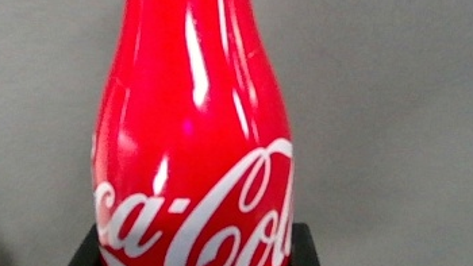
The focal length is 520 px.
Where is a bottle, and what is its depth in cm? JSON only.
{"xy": [191, 154], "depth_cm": 10.9}
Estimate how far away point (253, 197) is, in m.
0.114
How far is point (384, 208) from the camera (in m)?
0.262
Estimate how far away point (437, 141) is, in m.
0.258
